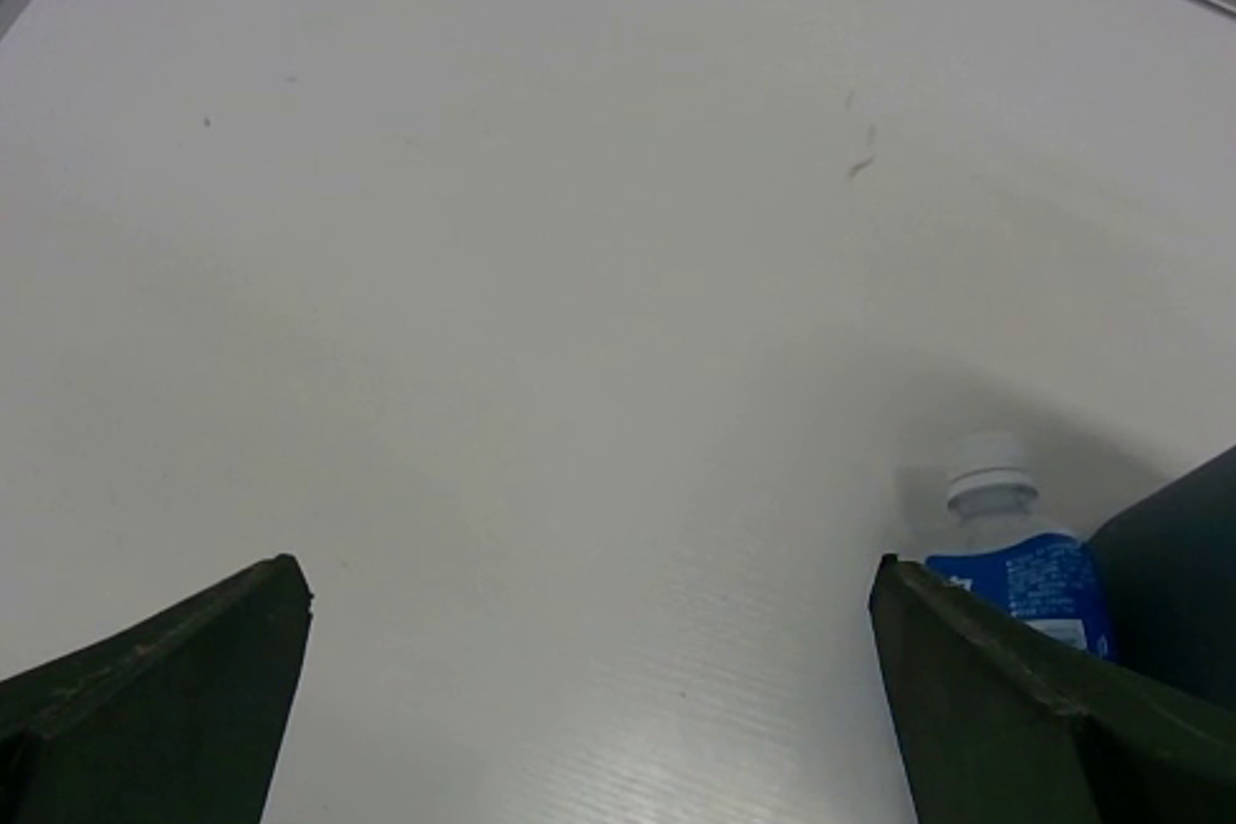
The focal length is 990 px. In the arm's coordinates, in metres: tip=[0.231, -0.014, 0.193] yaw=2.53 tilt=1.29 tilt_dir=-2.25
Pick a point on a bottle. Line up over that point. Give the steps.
Bottle: at (1002, 552)
Going straight down, the gripper lands at: (466, 750)
Error right in the image ~ 0.177 m
Error up in the image ~ 0.064 m
Image right, in the arm's axes = (cos(yaw), sin(yaw)) = (cos(2.53), sin(2.53)) = (-0.819, 0.574)
Image up, in the arm's axes = (-sin(yaw), cos(yaw)) = (-0.574, -0.819)
Move = error right * image right + error up * image up = 0.177 * (-0.819, 0.574) + 0.064 * (-0.574, -0.819) = (-0.182, 0.049) m
Goal = tip + move = (0.231, -0.014) + (-0.182, 0.049) = (0.049, 0.035) m
Distance to move = sqrt((-0.182)**2 + 0.049**2) = 0.188 m
Already lined up (within 0.02 m)? 0.188 >= 0.02, so no
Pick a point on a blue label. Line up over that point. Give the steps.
Blue label: at (1040, 582)
Going straight down, the gripper lands at: (466, 750)
Error right in the image ~ 0.182 m
Error up in the image ~ 0.051 m
Image right, in the arm's axes = (cos(yaw), sin(yaw)) = (cos(2.53), sin(2.53)) = (-0.819, 0.574)
Image up, in the arm's axes = (-sin(yaw), cos(yaw)) = (-0.574, -0.819)
Move = error right * image right + error up * image up = 0.182 * (-0.819, 0.574) + 0.051 * (-0.574, -0.819) = (-0.178, 0.063) m
Goal = tip + move = (0.231, -0.014) + (-0.178, 0.063) = (0.053, 0.049) m
Distance to move = sqrt((-0.178)**2 + 0.063**2) = 0.189 m
Already lined up (within 0.02 m)? 0.189 >= 0.02, so no
